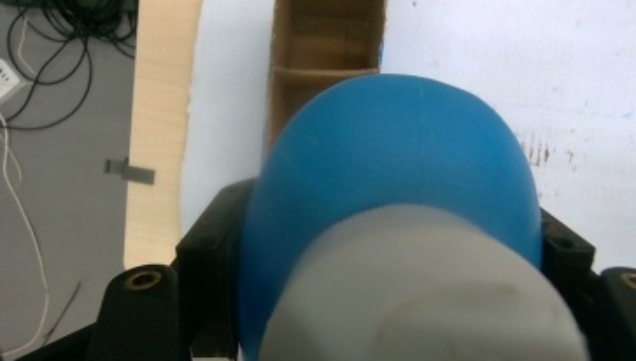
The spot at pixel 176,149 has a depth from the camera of 0.536 m.
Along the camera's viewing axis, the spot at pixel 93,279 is 1.246 m out.
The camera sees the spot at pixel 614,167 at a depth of 0.503 m.
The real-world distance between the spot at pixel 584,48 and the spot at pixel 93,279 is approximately 1.409 m.
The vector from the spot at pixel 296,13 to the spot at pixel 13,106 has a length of 1.185 m.
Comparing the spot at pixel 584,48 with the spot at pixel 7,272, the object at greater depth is the spot at pixel 7,272.
